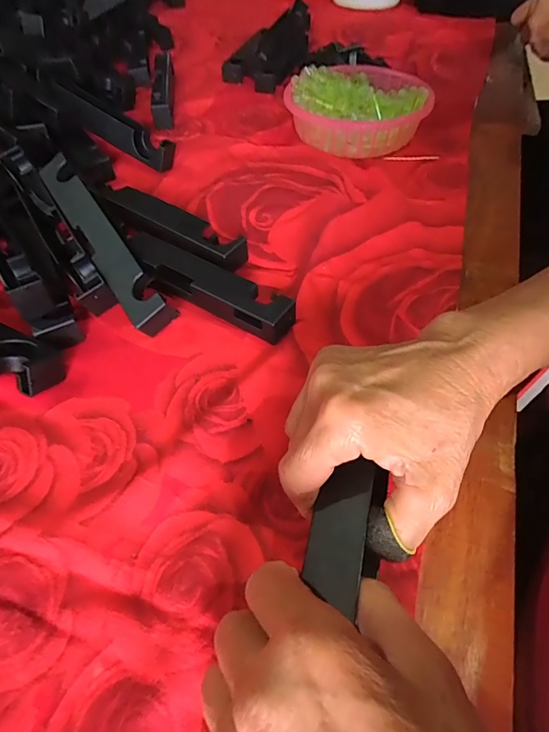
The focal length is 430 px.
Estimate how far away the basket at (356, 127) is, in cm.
52.2
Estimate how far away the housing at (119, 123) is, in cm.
47.9
